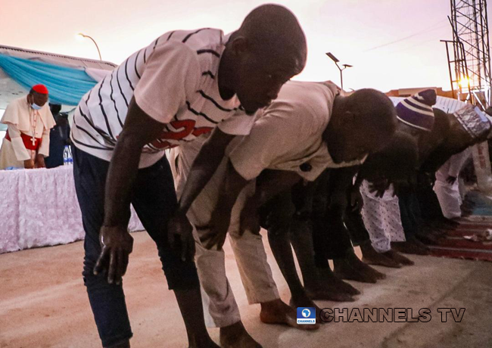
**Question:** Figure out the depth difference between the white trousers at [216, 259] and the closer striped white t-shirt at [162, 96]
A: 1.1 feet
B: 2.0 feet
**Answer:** B

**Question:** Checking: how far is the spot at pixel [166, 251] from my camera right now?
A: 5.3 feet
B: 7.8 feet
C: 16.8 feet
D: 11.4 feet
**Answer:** B

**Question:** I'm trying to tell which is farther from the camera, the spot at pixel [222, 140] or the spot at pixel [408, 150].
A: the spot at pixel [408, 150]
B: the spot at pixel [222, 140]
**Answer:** A

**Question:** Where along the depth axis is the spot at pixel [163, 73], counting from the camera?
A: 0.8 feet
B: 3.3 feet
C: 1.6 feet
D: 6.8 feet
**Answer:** D

